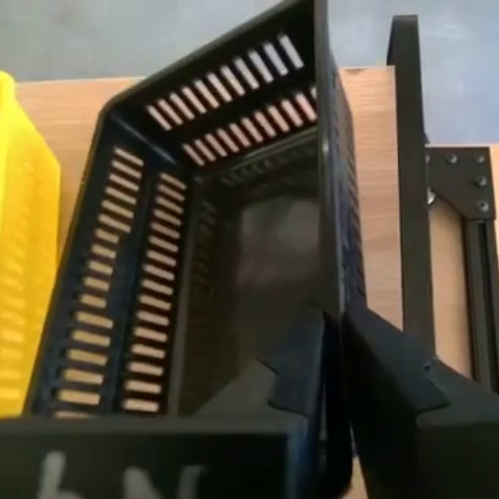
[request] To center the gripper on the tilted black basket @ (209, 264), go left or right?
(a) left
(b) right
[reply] (a) left
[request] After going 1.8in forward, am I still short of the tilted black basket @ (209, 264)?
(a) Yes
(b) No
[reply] (a) Yes
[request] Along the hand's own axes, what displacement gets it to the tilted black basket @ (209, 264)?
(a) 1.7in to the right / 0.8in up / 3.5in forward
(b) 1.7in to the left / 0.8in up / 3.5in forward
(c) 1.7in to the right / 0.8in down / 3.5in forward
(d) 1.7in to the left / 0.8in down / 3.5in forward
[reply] (d) 1.7in to the left / 0.8in down / 3.5in forward
